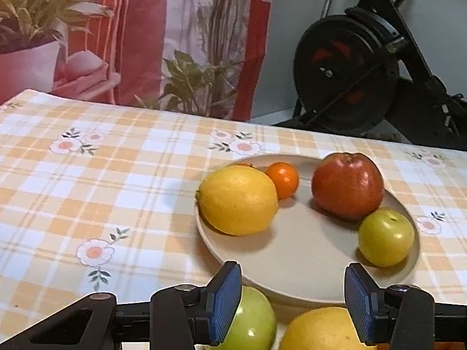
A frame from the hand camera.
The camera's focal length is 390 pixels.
(1) If you spun the picture half a turn, which of the lemon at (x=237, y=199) or the green apple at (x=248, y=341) would sit higher in the frame? Format: JSON
Solution: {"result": "the green apple"}
(2) If both were identical tools, which would look larger to this wrist camera, the lemon or the green apple? Format: JSON
Solution: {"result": "the green apple"}
